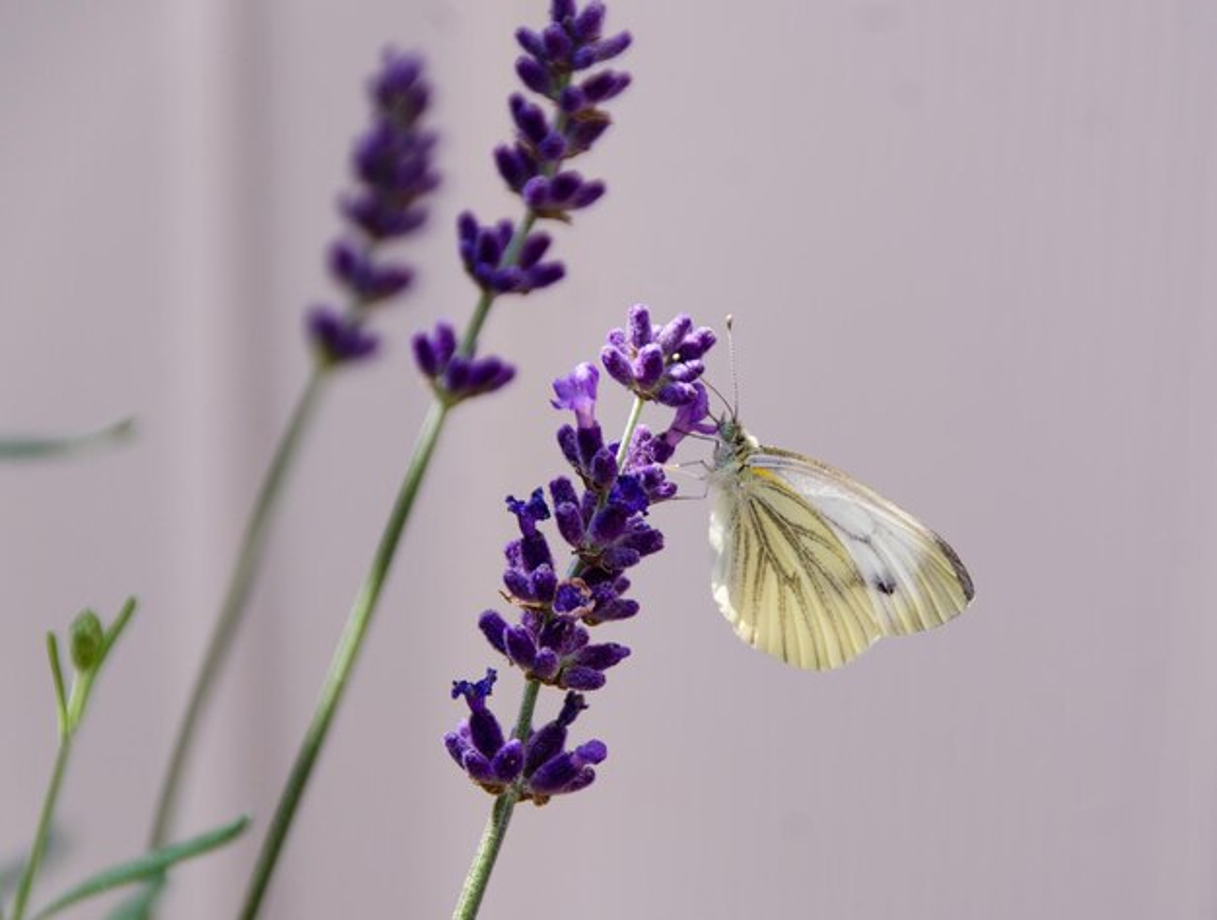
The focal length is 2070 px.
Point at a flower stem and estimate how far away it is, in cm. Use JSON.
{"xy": [362, 607], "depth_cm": 20.4}
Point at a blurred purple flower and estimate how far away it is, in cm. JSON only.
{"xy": [378, 211], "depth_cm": 23.3}
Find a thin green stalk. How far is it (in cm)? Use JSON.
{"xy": [234, 603], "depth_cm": 22.9}
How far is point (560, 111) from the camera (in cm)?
22.0
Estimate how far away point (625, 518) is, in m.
0.215
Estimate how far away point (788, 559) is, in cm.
31.8
